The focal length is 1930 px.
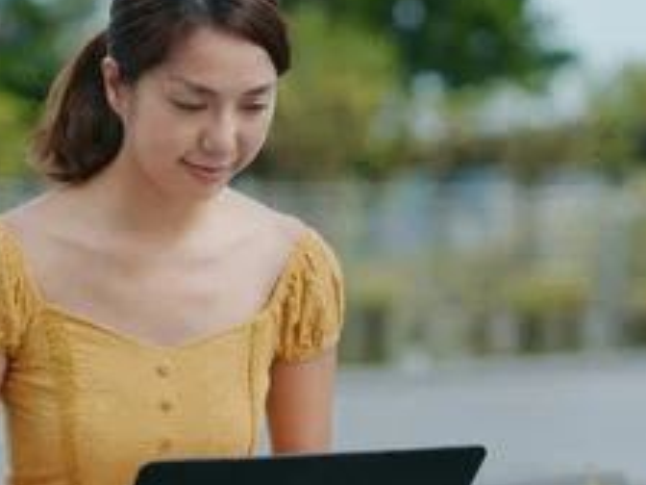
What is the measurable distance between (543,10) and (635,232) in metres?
22.3

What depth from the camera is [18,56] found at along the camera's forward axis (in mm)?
30842

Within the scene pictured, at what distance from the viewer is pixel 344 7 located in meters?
35.3

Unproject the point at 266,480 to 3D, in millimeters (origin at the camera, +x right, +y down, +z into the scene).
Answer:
(-46, 195, 1583)

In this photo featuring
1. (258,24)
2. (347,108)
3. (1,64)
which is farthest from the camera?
(1,64)

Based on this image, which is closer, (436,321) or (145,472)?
(145,472)

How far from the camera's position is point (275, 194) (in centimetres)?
1497

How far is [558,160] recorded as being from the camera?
75.6 ft

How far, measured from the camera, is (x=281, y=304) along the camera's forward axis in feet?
6.56

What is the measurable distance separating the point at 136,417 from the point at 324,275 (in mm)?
276

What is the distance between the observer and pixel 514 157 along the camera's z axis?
23494 millimetres

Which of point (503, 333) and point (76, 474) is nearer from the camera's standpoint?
point (76, 474)

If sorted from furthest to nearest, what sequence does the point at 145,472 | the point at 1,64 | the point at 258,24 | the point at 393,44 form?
the point at 393,44, the point at 1,64, the point at 258,24, the point at 145,472

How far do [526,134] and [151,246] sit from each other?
2155 cm

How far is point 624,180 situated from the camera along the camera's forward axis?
26221 millimetres

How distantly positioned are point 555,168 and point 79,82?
69.8 feet

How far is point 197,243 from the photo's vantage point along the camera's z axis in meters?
1.98

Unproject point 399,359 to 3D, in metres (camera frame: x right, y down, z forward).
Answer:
(0.53, 0.81, 13.44)

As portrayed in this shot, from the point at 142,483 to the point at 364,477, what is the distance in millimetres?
202

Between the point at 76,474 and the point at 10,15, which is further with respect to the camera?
the point at 10,15

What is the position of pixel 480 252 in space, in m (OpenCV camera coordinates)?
(1.19, 0.08, 14.71)

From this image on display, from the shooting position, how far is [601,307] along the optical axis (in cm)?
1494

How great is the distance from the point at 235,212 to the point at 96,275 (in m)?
0.19
